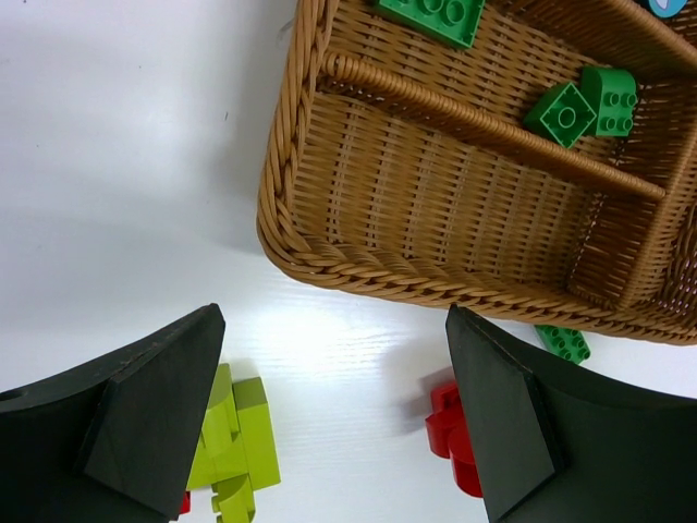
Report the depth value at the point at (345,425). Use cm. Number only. 32.3
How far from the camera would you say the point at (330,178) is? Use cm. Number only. 25.9
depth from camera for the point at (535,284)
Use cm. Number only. 33.5
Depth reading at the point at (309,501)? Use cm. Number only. 33.1
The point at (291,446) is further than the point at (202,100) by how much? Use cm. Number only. 8.1
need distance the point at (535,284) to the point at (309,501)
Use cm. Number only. 24.5
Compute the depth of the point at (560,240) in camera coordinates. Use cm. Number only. 33.9
